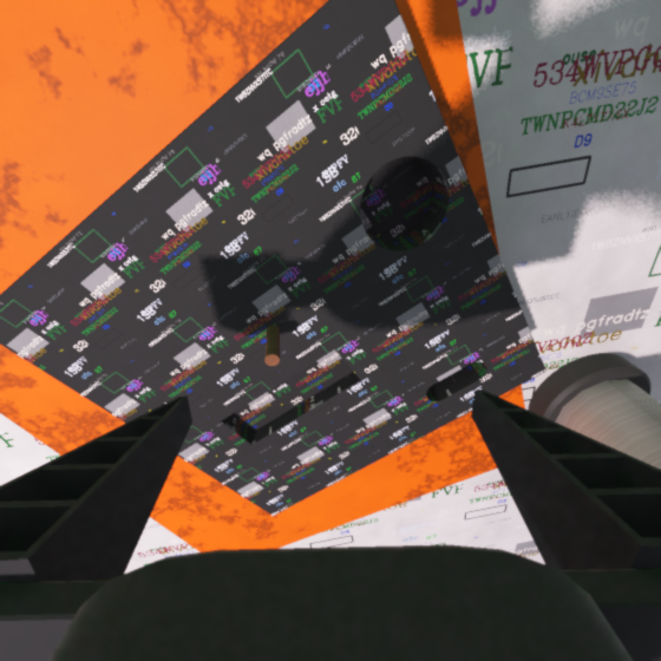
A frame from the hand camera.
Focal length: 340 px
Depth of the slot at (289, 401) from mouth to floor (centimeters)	1.0
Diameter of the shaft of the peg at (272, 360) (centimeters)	0.6
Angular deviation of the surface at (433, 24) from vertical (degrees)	90
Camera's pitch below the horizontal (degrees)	58
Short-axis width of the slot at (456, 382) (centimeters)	1.6
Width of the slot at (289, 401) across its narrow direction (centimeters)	2.7
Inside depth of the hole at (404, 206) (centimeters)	2.0
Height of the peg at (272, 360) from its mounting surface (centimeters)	2.5
